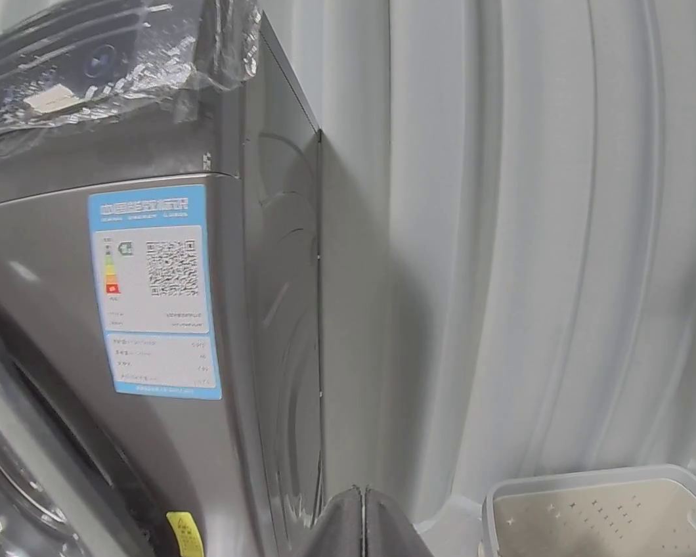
> Quick sanity check: the grey metal washing machine seen at (264, 309) more than 0.5 meters out from the camera?
No.
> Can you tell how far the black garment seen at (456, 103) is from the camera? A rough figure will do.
No black garment in this image.
